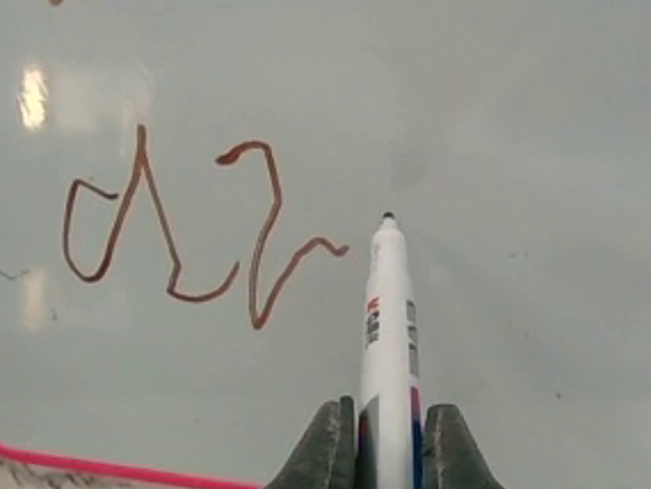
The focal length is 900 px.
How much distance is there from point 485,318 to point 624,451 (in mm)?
56

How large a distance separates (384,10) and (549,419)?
0.118 m

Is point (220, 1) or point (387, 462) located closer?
point (387, 462)

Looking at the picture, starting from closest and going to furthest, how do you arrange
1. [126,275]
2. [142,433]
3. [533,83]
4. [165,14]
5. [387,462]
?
[387,462]
[533,83]
[165,14]
[126,275]
[142,433]

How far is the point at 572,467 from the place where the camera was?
24.7 cm

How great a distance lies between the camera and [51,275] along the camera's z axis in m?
0.274

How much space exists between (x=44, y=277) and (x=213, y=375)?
0.057 metres

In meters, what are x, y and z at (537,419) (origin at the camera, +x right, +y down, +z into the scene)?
(0.059, 0.049, 0.242)

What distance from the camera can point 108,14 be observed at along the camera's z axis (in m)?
0.221

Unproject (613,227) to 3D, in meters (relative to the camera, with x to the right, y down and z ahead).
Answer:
(0.067, -0.004, 0.204)

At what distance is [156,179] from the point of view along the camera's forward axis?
0.795ft

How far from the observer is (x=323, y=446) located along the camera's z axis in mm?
124

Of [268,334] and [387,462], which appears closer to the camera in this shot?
[387,462]

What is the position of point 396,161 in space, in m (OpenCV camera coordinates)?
(0.017, -0.020, 0.215)

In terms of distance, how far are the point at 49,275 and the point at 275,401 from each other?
0.076 meters

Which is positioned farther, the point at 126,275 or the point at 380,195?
the point at 126,275

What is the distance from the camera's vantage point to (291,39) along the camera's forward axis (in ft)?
0.682

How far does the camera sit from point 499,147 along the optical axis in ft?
0.667

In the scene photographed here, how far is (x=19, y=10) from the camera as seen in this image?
9.01 inches

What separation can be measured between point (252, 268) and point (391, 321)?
0.293 ft

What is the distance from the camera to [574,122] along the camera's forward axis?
0.637ft

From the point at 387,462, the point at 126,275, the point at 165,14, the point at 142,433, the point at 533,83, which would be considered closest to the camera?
the point at 387,462

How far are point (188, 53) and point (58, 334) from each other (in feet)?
0.367
